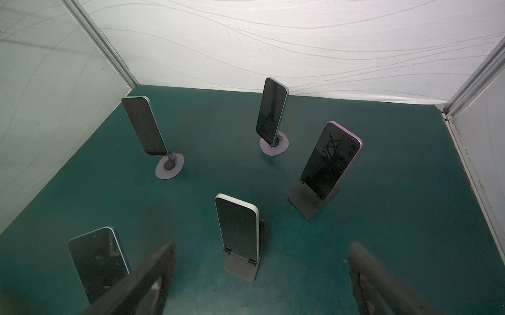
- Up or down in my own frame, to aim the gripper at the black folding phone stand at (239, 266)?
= down
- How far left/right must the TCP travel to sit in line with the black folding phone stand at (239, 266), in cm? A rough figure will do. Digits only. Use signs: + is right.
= -4
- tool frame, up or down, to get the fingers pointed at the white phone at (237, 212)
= down
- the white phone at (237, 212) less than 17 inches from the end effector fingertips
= yes
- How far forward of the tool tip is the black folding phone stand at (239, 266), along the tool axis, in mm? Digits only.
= 162
